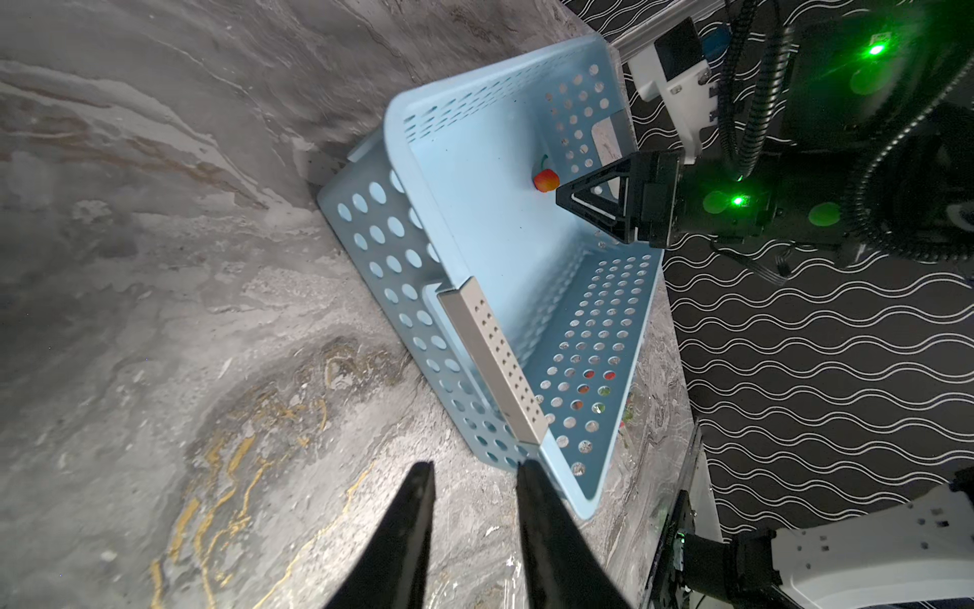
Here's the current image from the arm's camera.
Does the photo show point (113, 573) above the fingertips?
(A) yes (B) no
(B) no

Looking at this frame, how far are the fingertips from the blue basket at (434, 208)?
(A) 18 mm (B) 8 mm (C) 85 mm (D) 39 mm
(C) 85 mm

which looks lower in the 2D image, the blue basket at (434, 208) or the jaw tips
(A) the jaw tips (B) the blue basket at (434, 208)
(A) the jaw tips

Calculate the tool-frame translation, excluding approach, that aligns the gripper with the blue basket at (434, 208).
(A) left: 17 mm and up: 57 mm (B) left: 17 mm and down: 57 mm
(A) left: 17 mm and up: 57 mm

